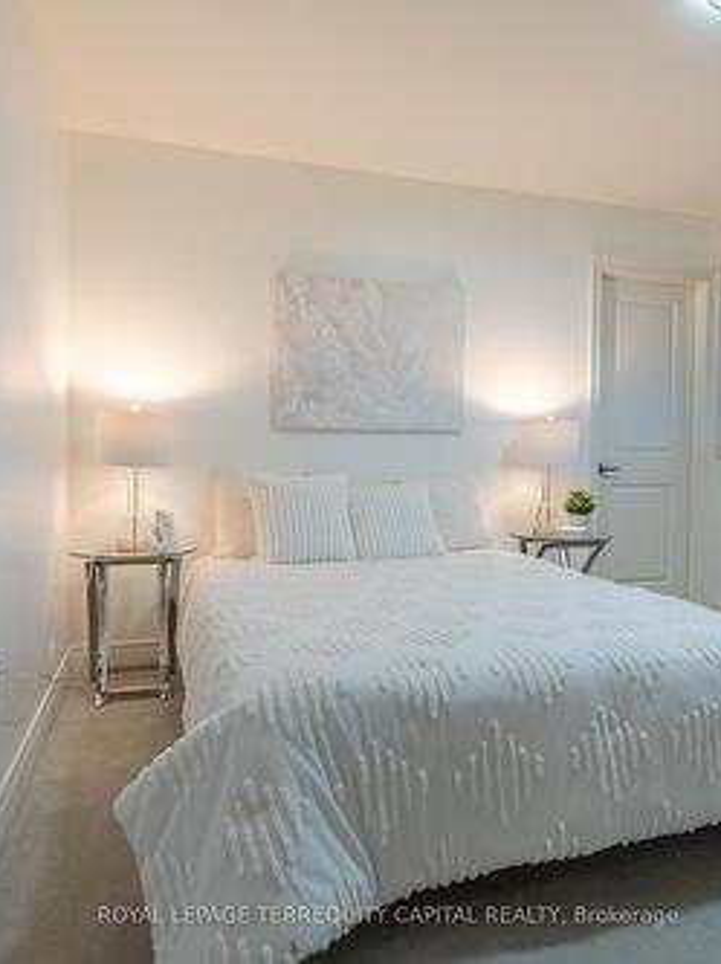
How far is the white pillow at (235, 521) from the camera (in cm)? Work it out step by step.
Opposite edges: (231, 473), (234, 558)
True size ≈ 38.7 cm
Size in the image = √((234 - 231)² + (558 - 473)²) = 85 px
Focal length ≈ 690 px
Depth = focal length · true size / size in the image = 690 · 38.7 / 85 = 314.2 cm
